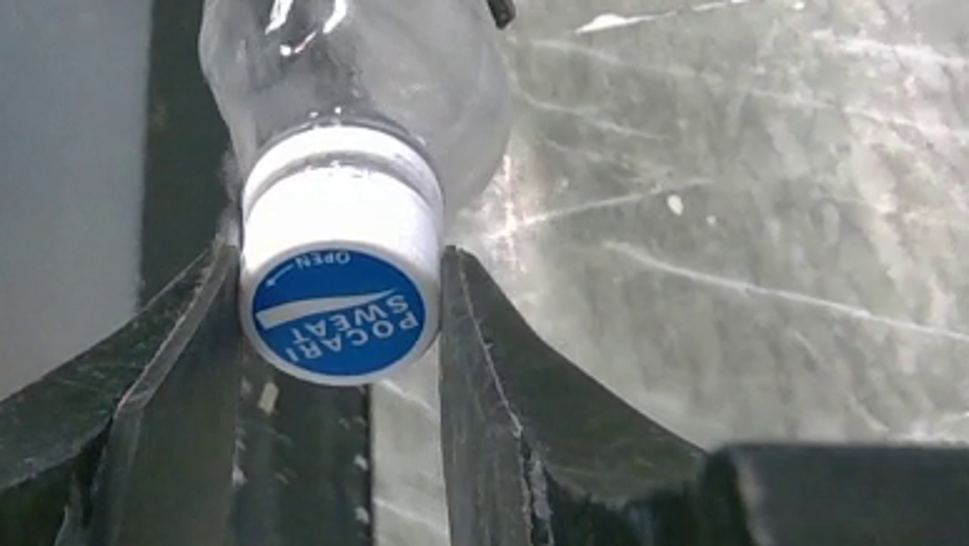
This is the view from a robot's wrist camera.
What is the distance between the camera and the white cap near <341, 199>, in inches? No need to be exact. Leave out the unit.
5
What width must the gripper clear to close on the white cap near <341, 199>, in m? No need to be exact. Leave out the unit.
0.03
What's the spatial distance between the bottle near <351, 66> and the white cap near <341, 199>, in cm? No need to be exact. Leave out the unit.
3
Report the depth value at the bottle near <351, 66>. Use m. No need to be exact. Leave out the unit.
0.16
